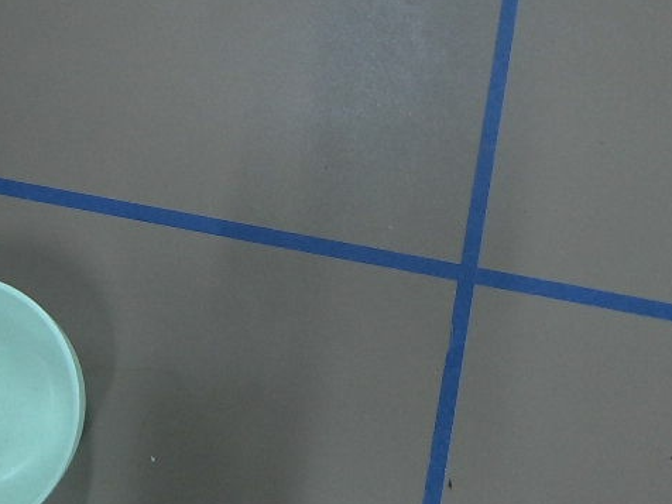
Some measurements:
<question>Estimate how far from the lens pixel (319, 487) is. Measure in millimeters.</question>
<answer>About 364 mm from the camera.</answer>
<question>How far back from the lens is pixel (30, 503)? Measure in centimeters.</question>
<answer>That's 31.2 cm.</answer>
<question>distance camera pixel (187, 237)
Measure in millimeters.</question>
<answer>Looks like 387 mm.</answer>
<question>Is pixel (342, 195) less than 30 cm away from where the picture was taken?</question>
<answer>No.</answer>
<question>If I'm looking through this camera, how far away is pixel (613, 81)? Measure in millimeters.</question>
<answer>It's 413 mm away.</answer>
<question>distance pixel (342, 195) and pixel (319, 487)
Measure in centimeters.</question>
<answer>~17.0 cm</answer>
